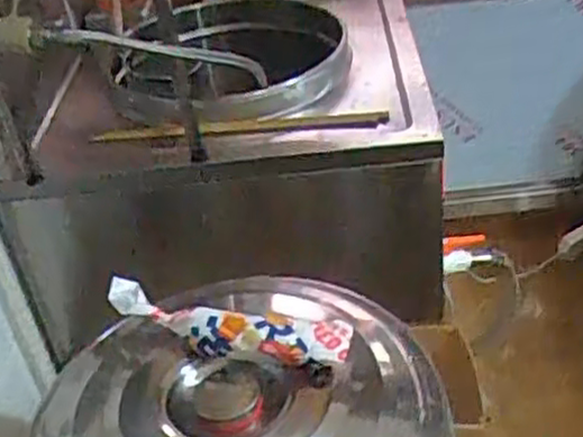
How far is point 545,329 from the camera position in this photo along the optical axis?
165.9cm

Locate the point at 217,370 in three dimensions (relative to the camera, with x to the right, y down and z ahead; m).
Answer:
(-0.072, 0.149, 0.798)

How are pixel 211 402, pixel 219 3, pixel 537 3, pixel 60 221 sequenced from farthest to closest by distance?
pixel 537 3 > pixel 219 3 > pixel 60 221 > pixel 211 402

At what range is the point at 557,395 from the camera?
1616 mm

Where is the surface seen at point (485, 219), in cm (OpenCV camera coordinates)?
(44.5, 0.3, 184.2)

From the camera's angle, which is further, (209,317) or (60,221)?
(60,221)

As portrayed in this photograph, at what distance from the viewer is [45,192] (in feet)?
3.668

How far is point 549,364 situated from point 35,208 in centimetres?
107.1

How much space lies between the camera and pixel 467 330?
1647 mm

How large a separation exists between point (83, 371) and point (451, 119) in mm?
978

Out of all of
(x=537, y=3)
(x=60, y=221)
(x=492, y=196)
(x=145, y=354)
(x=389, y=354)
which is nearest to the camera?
(x=145, y=354)

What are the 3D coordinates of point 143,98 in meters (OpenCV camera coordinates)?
(-0.197, -0.160, 1.097)

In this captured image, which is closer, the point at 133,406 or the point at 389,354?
the point at 133,406

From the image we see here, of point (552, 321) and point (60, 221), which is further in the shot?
point (552, 321)

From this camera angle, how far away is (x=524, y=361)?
1623 millimetres

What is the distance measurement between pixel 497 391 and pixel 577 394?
240 millimetres

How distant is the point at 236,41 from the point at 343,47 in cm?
32.7

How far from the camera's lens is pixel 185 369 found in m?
0.795

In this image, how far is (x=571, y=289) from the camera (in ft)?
5.580

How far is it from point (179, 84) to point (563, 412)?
1.025 meters

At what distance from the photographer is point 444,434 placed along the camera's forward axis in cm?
79.1

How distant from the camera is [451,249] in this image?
140.4cm

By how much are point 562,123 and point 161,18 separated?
0.900m
